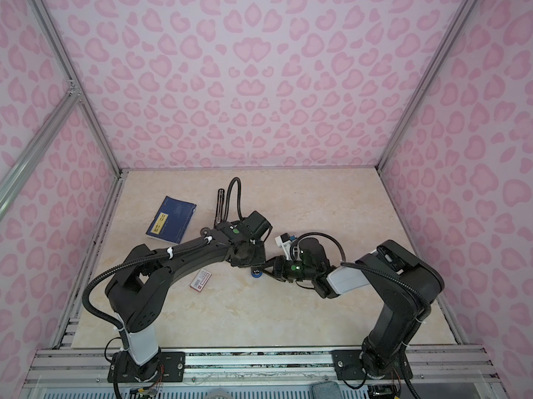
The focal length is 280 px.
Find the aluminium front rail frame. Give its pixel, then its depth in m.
(456, 370), 0.745 m
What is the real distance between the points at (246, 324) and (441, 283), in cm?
51.9
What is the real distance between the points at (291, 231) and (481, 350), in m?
0.625
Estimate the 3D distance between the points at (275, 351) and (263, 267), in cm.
23.9
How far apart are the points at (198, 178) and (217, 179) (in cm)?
7.9
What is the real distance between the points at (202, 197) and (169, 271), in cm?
66.0
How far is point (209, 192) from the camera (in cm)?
114.7
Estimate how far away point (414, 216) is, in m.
1.068
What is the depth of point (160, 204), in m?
1.081
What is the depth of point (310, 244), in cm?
77.2
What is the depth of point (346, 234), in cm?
102.2
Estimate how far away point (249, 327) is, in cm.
82.0
